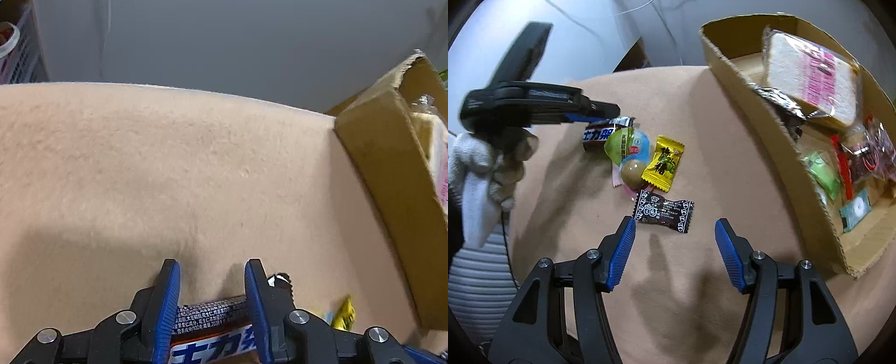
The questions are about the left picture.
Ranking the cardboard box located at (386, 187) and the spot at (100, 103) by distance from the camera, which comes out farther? cardboard box located at (386, 187)
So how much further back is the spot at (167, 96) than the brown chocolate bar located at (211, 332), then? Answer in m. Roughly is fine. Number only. 0.04
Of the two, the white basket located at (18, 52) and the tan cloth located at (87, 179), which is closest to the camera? tan cloth
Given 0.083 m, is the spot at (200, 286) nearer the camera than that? no
